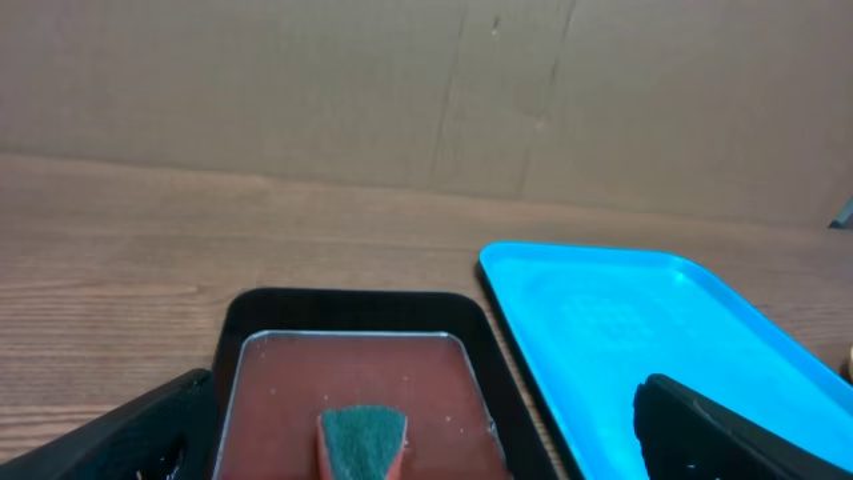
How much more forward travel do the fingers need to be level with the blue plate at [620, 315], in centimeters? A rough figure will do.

29cm.

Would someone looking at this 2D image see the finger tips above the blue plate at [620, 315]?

No.

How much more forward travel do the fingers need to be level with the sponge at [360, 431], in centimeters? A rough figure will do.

10cm.

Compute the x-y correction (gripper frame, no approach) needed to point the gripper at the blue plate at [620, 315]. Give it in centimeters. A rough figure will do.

Right 20cm, then down 19cm.

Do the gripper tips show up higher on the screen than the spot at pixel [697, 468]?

Yes.

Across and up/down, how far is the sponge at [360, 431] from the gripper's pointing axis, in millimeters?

Left 38mm, then down 133mm.

